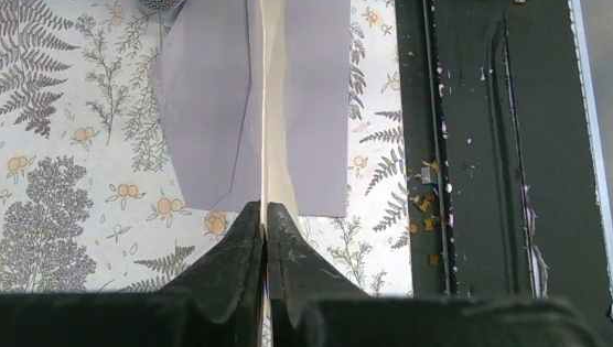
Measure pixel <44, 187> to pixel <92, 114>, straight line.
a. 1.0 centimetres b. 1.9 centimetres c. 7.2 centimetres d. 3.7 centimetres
c.
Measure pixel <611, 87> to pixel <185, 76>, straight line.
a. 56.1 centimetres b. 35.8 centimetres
b.
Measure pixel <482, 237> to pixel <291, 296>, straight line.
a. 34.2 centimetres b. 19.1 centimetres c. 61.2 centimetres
a.
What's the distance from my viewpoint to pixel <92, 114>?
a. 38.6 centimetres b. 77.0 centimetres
a.
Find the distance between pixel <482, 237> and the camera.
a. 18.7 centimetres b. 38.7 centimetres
b.
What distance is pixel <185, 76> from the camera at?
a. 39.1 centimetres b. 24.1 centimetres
a.
